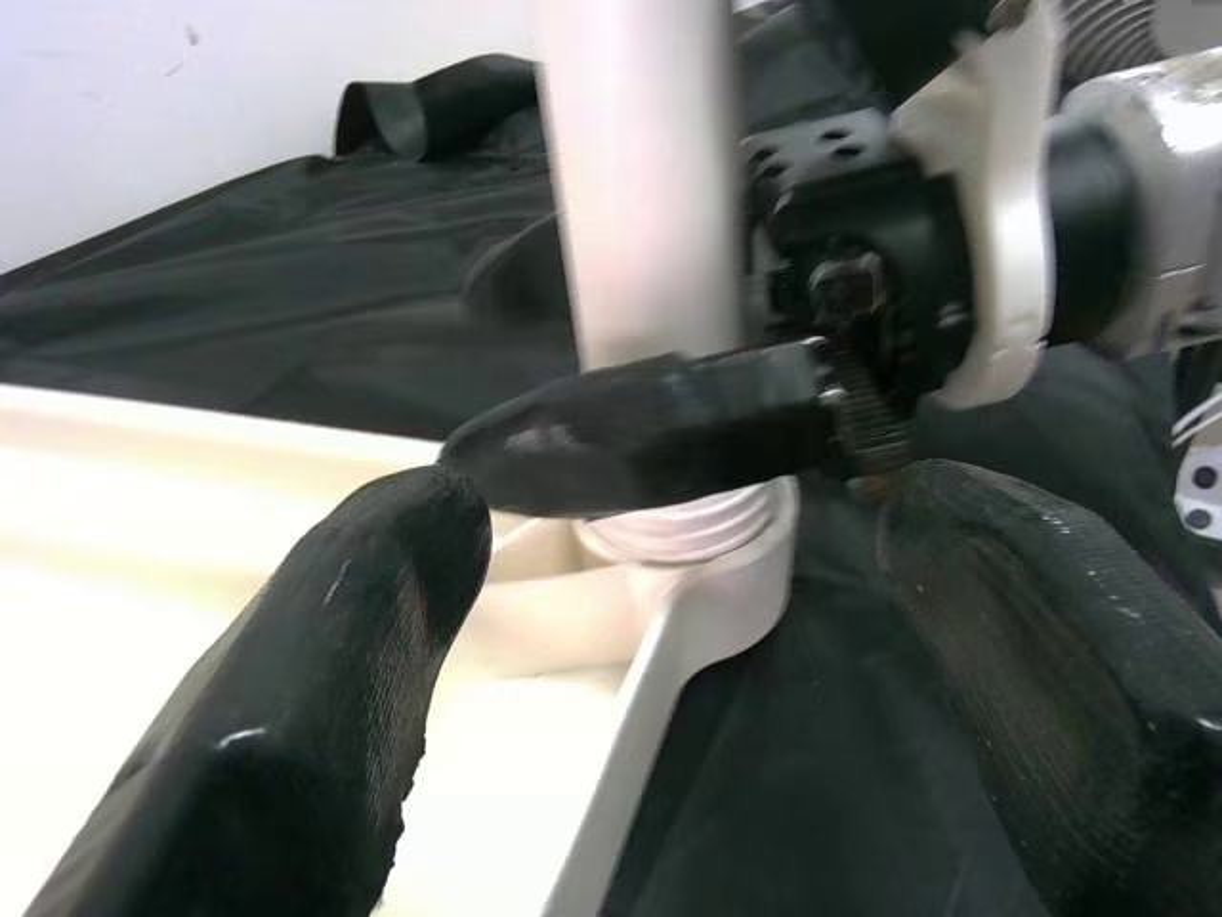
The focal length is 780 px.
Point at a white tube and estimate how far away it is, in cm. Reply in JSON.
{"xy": [638, 71], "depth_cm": 12.2}
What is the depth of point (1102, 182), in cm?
14.2
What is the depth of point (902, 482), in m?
0.10
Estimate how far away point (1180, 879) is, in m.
0.06
